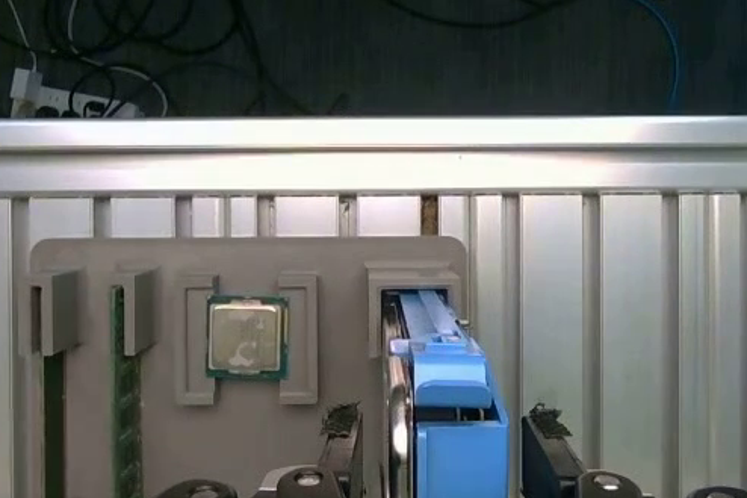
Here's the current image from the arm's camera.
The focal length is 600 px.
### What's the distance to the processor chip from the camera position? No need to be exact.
That's 270 mm.

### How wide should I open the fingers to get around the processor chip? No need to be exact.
Probably around 36 mm.

